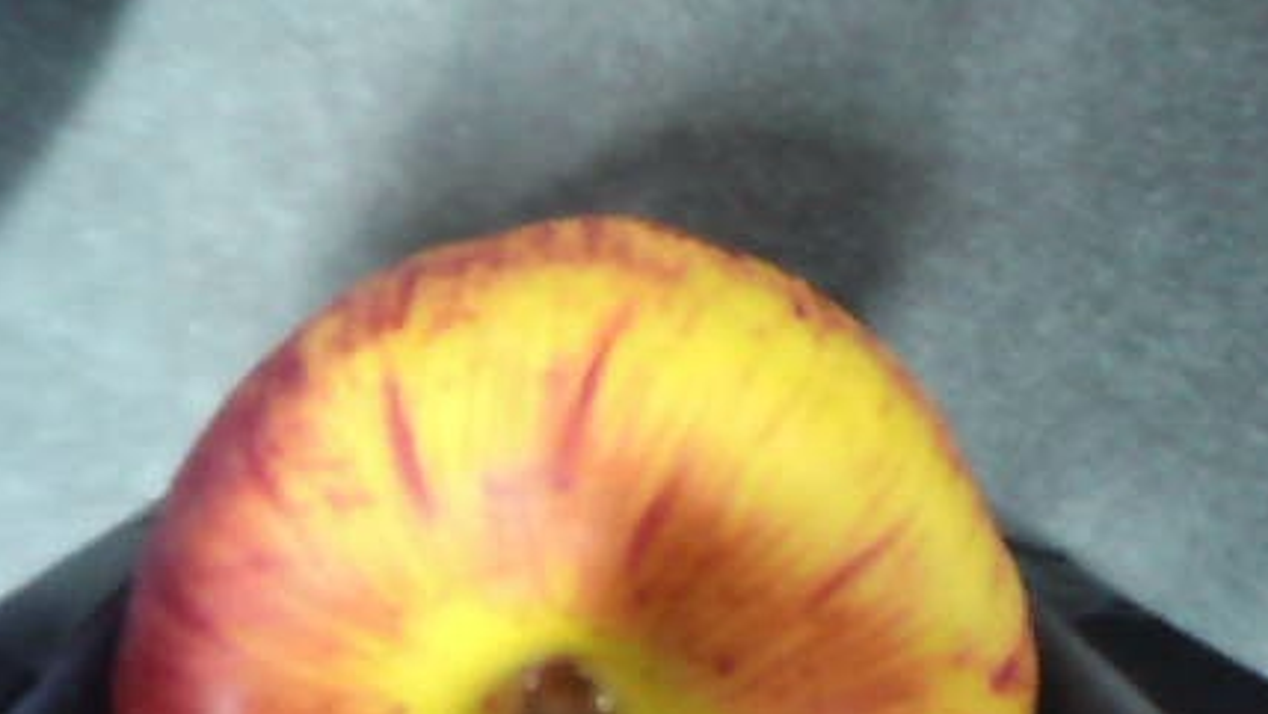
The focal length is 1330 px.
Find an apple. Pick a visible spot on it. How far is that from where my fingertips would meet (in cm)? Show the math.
Where the fingertips would meet: pixel (567, 511), depth ≈ 13.4 cm
Apple: pixel (582, 546), depth ≈ 8.6 cm
Forward = object depth - fingertip depth = 8.6 - 13.4 = -4.8 cm
Right of the fingertips ≈ 0.1 cm
Down from the fingertips ≈ -0.7 cm
Straight-line distance = sqrt(forward^2 + right^2 + down^2) = sqrt((-4.8)^2 + 0.1^2 + (-0.7)^2) = 4.9 cm
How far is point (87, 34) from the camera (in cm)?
14.9
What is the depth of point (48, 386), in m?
0.155
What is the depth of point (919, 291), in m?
0.151
